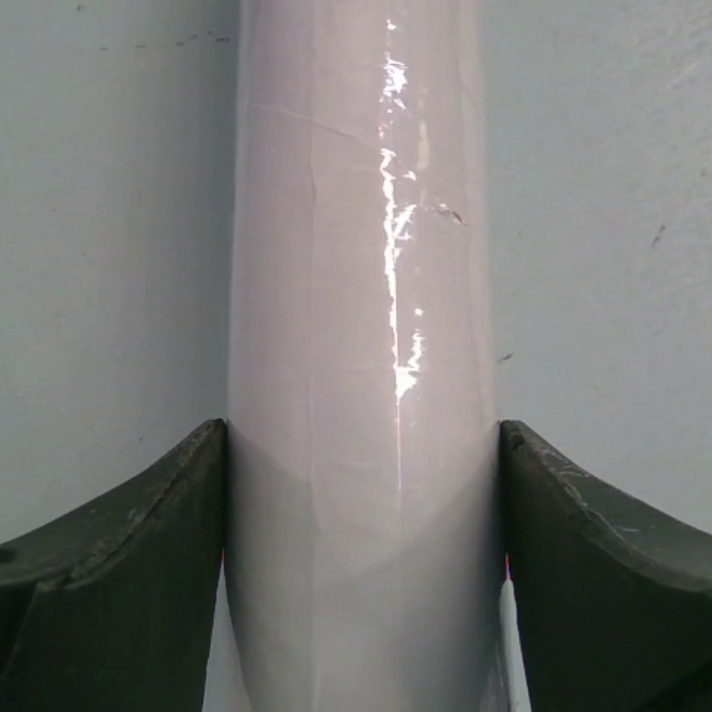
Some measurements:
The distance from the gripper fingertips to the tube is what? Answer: ~4.2 cm
